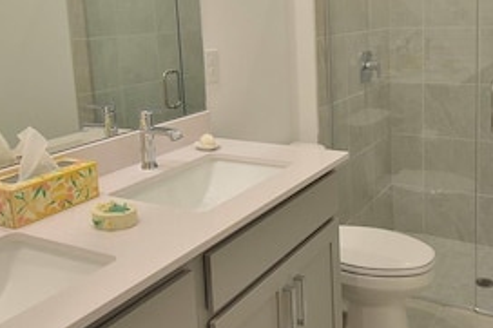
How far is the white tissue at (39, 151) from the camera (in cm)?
136.4
